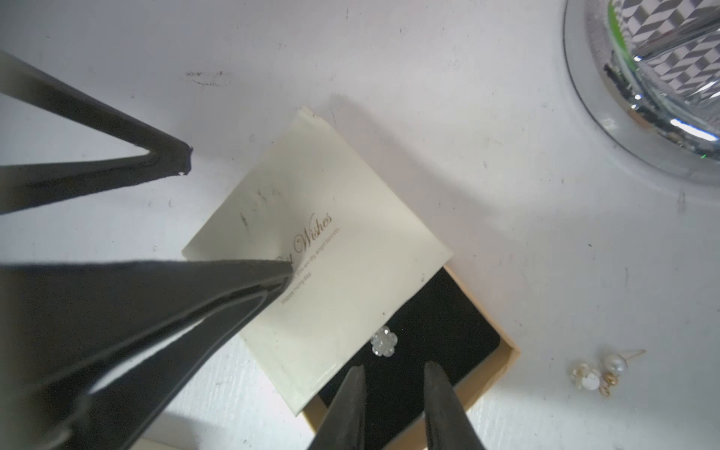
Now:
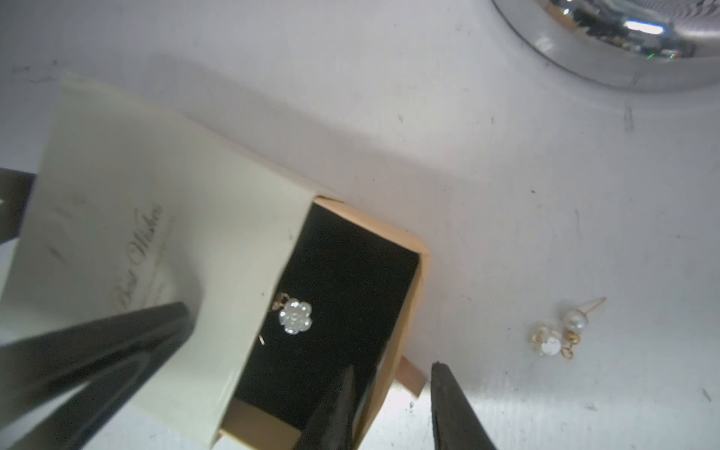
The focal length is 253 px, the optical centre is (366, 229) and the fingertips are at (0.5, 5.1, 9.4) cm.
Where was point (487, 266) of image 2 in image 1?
[540, 299]
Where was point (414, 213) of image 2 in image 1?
[483, 243]
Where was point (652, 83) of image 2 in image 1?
[706, 177]
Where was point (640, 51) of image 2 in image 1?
[694, 151]
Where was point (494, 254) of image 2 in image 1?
[548, 291]
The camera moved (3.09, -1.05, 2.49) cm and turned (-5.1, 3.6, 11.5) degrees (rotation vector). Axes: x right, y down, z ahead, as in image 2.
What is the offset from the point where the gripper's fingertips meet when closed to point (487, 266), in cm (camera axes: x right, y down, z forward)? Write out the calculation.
In image 1: (540, 299)
Lens distortion: small
Without the rotation = (540, 299) rotated by (5.1, -3.6, -11.5) degrees = (523, 241)
Shift in x = 523 - 487 = 36 px
Pixels from centre = 523 - 366 = 157 px
Depth = (focal length * move right - pixels from centre * move ahead) / shift = (253 * 3.09 - 157 * 2.49) / 36 = (781.77 - 390.93) / 36 = 390.84 / 36 = 10.9 cm
Right of the camera: about 5.2 cm
Down from the camera: about 1.4 cm
From the fingertips = (right, down, depth) - fingertips = (5.2, 1.4, 10.9) - (0.5, 5.1, 9.4) = (4.7, -3.7, 1.5) cm
Between the fingers? no
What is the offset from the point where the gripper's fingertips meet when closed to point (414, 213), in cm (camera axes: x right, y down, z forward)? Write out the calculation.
In image 1: (483, 243)
Lens distortion: small
Without the rotation = (483, 243) rotated by (5.1, -3.6, -11.5) degrees = (463, 199)
Shift in x = 463 - 414 = 49 px
Pixels from centre = 463 - 366 = 97 px
Depth = (focal length * move right - pixels from centre * move ahead) / shift = (253 * 3.09 - 97 * 2.49) / 49 = (781.77 - 241.53) / 49 = 540.24 / 49 = 11.0 cm
Right of the camera = (x - centre x) * depth / focal length = (414 - 366) * 11.0 / 253 = 2.1 cm
Down from the camera = (y - centre y) * depth / focal length = (213 - 229) * 11.0 / 253 = -0.7 cm
From the fingertips = (right, down, depth) - fingertips = (2.1, -0.7, 11.0) - (0.5, 5.1, 9.4) = (1.6, -5.8, 1.6) cm
Between the fingers? no
